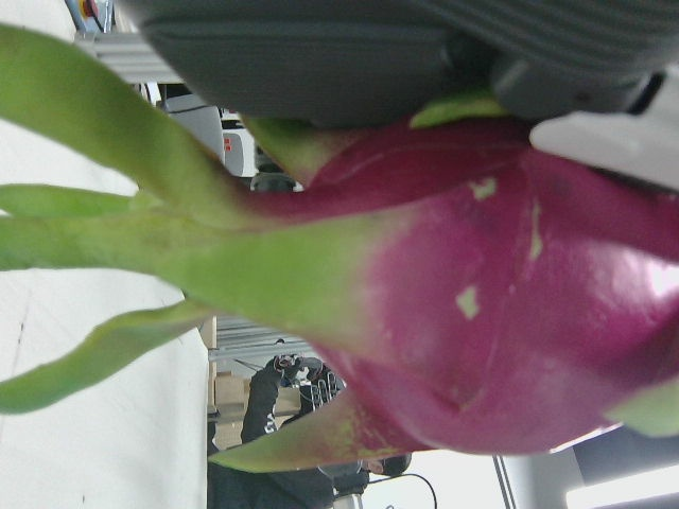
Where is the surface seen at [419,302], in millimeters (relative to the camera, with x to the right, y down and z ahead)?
(13, 8, 82)

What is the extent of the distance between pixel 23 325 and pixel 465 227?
0.497m

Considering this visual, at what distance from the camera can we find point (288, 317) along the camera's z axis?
0.088 m

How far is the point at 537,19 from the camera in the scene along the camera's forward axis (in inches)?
2.37

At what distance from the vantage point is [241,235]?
93 mm

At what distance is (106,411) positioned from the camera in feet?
2.122

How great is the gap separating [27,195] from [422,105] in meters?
0.119

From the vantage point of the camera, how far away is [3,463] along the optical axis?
0.412 metres

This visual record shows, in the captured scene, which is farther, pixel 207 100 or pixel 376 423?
pixel 376 423

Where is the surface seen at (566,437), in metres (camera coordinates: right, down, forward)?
(0.041, 0.034, 0.089)

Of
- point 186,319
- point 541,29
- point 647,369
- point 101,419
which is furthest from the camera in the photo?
point 101,419

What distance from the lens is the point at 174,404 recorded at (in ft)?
3.461

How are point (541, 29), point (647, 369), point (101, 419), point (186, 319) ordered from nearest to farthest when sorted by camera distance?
point (541, 29), point (647, 369), point (186, 319), point (101, 419)

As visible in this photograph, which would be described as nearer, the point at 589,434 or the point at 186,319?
the point at 589,434

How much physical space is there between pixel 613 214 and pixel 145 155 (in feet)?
0.287

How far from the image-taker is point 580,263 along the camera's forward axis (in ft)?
0.254

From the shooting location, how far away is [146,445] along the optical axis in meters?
0.832

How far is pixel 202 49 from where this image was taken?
0.244 feet

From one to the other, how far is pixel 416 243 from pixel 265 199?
0.032 metres

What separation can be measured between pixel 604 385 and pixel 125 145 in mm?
100

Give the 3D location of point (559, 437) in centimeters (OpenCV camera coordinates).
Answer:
(3.9, 3.3, 8.9)

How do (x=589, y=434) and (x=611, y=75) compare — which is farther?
(x=589, y=434)
